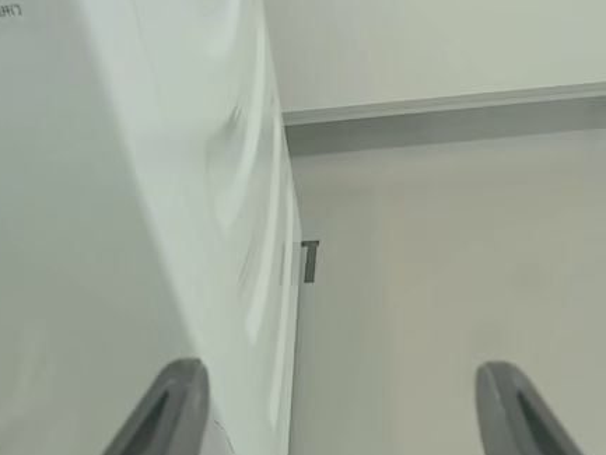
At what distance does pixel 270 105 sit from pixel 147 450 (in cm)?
58.9

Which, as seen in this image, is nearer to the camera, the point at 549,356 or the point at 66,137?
the point at 66,137

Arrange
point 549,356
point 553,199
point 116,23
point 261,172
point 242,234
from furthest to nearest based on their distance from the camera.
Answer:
point 553,199, point 549,356, point 261,172, point 242,234, point 116,23

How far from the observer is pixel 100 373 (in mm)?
349

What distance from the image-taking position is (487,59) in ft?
3.065

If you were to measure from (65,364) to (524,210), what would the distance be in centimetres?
66.1

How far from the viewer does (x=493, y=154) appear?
0.986 m

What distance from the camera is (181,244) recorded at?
32.8 cm

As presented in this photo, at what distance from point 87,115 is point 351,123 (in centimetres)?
87.9

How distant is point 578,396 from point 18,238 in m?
0.511

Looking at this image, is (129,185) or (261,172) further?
(261,172)

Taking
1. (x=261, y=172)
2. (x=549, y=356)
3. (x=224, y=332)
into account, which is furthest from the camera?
(x=549, y=356)

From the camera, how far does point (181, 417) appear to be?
0.089 metres

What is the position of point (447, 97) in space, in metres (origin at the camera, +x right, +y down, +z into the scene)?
(0.197, -0.174, 0.962)

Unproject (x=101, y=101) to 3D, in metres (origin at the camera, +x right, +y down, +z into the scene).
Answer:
(-0.074, -0.046, 0.264)

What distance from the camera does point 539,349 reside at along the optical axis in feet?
2.188

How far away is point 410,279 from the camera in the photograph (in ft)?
2.569

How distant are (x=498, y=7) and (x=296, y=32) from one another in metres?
0.256

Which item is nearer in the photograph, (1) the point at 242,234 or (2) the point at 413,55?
(1) the point at 242,234

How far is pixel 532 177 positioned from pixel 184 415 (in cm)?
90.4

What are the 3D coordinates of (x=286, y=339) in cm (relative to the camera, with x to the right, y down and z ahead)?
(-1.5, 10.4, 62.7)

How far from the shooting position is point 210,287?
374mm

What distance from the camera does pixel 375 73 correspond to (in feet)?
3.091
